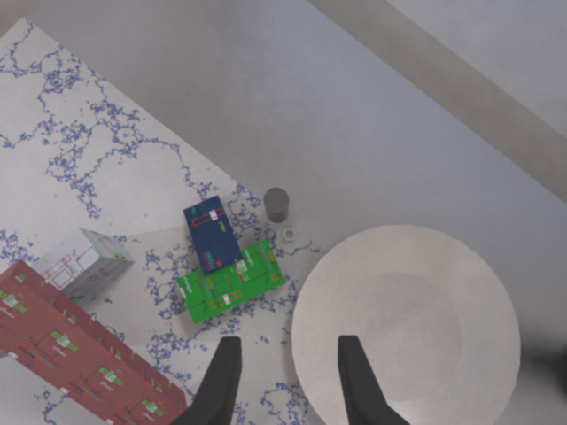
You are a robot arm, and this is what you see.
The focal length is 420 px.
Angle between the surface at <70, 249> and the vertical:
90 deg
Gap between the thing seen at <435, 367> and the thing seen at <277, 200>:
5.6 cm
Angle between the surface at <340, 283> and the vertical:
67 deg
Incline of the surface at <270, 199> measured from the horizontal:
0 deg
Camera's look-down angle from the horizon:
80 deg
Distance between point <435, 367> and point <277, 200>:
23.2 cm
